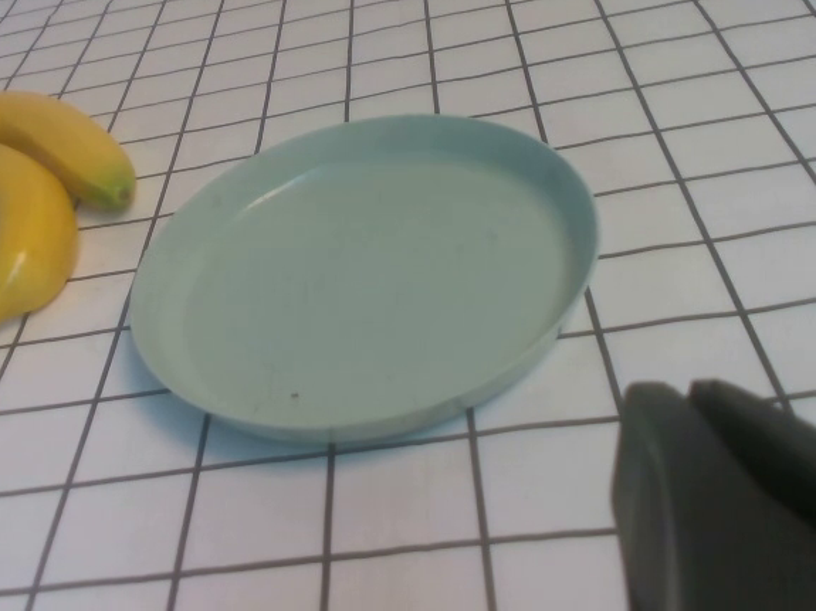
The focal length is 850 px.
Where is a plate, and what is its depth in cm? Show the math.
Location: (372, 274)
Edges: (134, 338), (596, 222)
Size in the image = sqrt((596 - 134)^2 + (338 - 222)^2) = 476 px
Actual size: about 18.0 cm
Distance = focal length * actual size / size in the image = 850 * 18.0 / 476 = 32.1 cm
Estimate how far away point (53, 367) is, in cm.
34.5
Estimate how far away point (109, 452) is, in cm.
30.4
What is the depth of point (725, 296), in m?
0.299
